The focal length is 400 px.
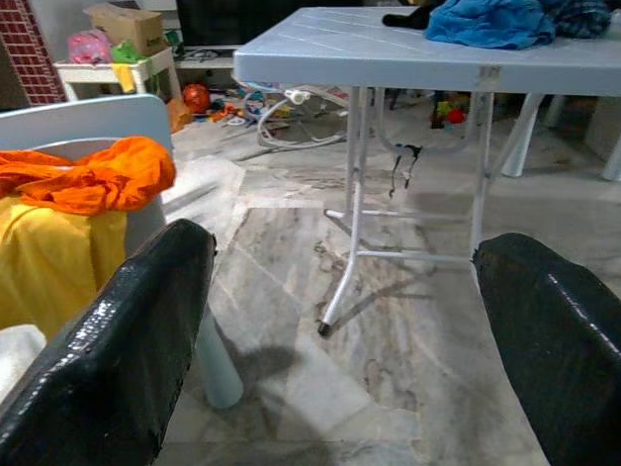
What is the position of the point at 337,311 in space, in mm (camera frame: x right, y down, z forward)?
(76, 220, 1132)

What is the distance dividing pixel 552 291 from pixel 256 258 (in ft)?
4.174

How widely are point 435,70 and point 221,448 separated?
0.816 m

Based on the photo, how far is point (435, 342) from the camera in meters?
1.040

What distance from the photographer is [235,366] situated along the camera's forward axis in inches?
39.15

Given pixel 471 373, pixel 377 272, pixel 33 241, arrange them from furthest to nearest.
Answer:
pixel 377 272
pixel 471 373
pixel 33 241

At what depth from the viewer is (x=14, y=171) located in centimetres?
59.0

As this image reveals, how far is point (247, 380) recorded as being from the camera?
960mm

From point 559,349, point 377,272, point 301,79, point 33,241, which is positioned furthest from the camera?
point 377,272

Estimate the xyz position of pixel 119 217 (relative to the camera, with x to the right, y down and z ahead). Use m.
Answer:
(-0.260, -0.021, 0.545)

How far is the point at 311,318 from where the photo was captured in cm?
111.4

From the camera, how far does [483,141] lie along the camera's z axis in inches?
40.72

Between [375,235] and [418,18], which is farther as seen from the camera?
[375,235]

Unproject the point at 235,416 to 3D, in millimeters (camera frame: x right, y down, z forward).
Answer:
(-166, 405, 891)

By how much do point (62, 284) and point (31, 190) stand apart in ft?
0.434

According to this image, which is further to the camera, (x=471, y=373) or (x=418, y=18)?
(x=471, y=373)

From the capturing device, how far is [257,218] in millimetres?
1515

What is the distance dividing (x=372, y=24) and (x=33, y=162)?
731mm

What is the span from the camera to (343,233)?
1425 mm

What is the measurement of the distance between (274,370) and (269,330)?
0.125m

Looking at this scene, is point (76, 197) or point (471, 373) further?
point (471, 373)

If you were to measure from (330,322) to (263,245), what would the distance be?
423mm

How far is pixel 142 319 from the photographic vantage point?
0.207 feet
